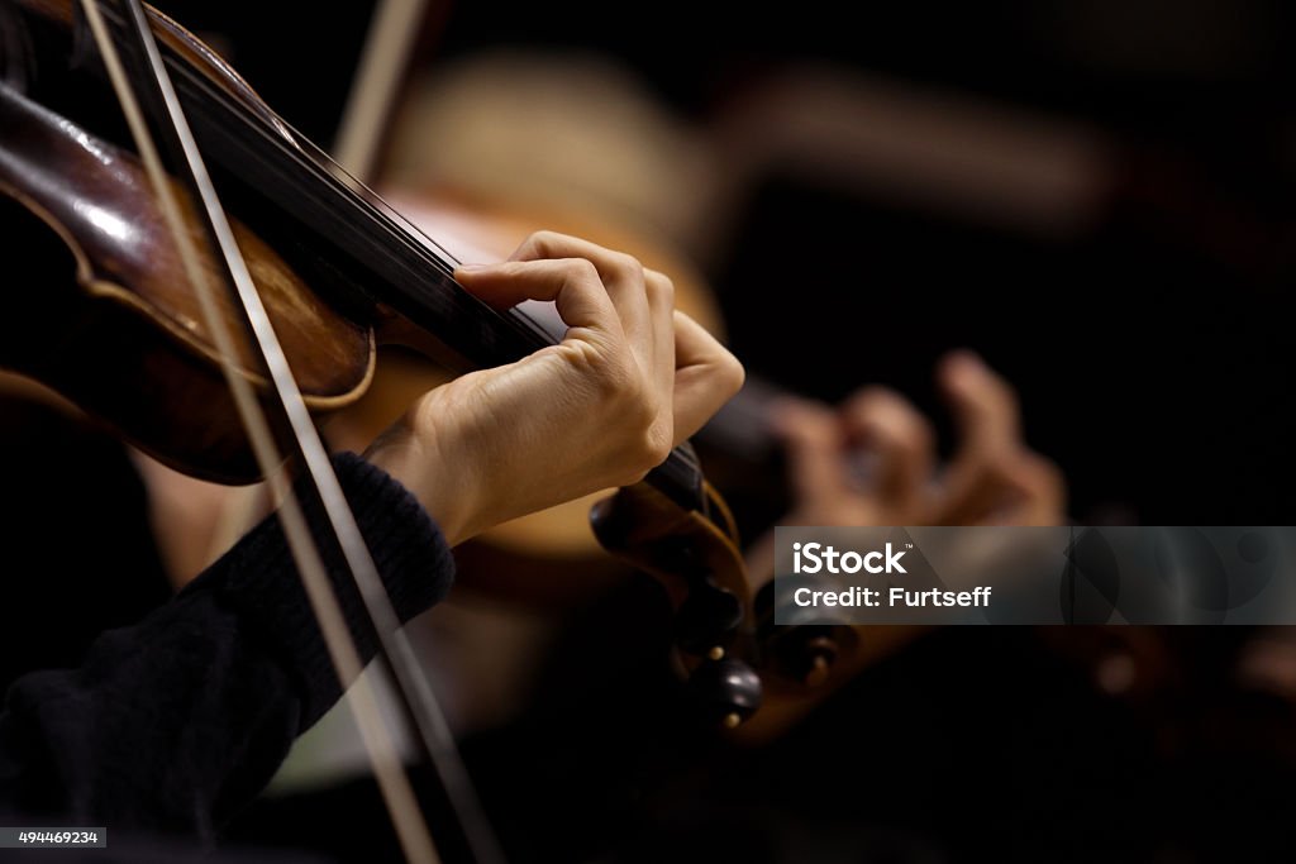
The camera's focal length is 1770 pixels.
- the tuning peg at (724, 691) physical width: 2 centimetres
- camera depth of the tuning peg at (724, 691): 56 centimetres
